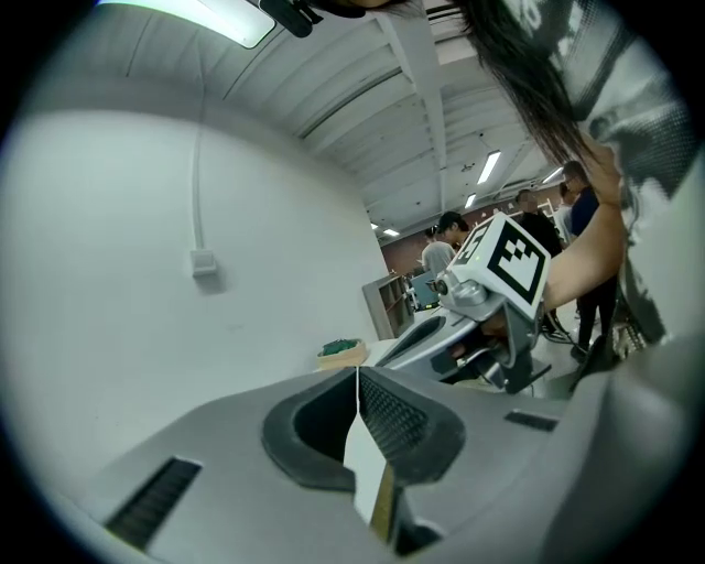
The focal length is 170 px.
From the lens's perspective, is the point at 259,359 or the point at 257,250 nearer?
the point at 259,359

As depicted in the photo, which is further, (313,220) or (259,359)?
(313,220)

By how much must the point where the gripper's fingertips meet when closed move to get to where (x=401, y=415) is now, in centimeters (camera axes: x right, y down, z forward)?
(1.5, 1.1, -4.4)

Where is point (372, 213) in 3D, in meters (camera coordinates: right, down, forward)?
(0.442, -1.615, 3.680)

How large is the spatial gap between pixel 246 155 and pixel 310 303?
98.7 cm

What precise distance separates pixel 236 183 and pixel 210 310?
2.138 feet

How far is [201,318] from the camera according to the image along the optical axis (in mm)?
457

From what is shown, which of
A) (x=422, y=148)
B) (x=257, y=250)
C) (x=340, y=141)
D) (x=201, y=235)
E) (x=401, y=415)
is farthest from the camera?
(x=422, y=148)

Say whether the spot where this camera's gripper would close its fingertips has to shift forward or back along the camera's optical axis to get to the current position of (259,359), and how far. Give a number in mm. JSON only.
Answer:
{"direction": "forward", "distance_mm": 483}

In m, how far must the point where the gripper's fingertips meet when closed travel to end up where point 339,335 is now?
0.979

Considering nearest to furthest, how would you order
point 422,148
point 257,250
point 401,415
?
1. point 401,415
2. point 257,250
3. point 422,148

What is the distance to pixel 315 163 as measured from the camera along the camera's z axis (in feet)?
4.647

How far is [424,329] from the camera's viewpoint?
0.168 m

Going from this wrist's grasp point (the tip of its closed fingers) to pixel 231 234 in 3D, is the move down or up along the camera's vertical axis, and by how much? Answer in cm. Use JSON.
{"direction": "up", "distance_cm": 26.9}

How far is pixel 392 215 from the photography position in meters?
4.028

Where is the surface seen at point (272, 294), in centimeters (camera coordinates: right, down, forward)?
(-38.2, 5.7, 73.7)

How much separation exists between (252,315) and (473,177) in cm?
447.4

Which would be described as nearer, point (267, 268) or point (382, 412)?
point (382, 412)

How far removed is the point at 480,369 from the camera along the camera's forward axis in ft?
0.374

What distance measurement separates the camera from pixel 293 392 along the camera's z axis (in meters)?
0.071

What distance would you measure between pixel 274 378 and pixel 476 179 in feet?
15.396

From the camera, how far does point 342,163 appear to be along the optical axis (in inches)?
75.51

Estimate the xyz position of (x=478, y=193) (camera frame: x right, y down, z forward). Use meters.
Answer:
(3.386, -2.430, 3.576)

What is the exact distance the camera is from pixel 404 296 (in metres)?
1.946

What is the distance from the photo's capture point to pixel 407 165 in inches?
86.93

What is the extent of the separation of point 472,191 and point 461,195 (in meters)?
0.312

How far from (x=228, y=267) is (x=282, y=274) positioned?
0.888 ft
